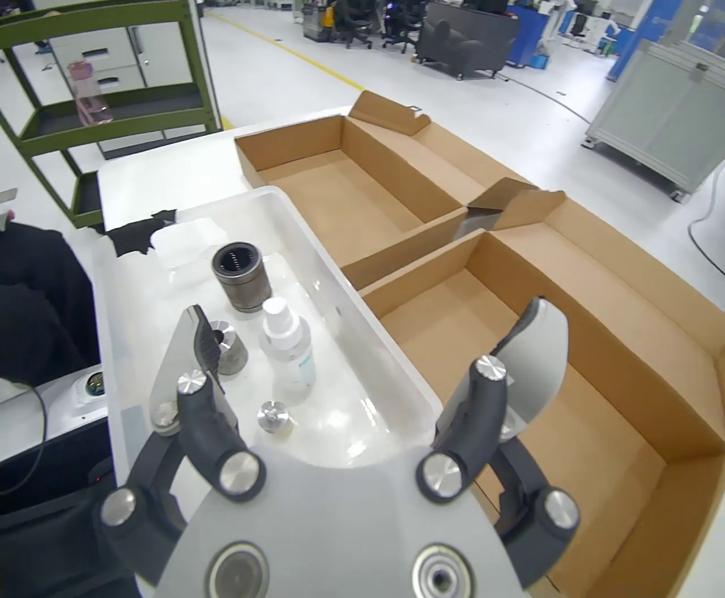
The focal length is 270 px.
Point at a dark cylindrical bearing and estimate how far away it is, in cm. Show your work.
Pixel: (241, 274)
Opposite edges: (227, 244), (259, 308)
Size in the image = √((259 - 227)² + (308 - 244)²) = 72 px
True size ≈ 7.9 cm
Depth = focal length × true size / size in the image = 270 × 7.9 / 72 = 29.6 cm
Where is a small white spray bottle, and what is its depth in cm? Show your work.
Pixel: (289, 350)
Opposite edges: (261, 348), (311, 342)
Size in the image = √((311 - 261)² + (348 - 342)²) = 50 px
True size ≈ 3.7 cm
Depth = focal length × true size / size in the image = 270 × 3.7 / 50 = 20.0 cm
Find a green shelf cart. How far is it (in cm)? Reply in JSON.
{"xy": [113, 107], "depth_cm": 103.8}
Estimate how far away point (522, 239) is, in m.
0.350
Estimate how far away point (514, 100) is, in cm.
243.5
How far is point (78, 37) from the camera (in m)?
1.086
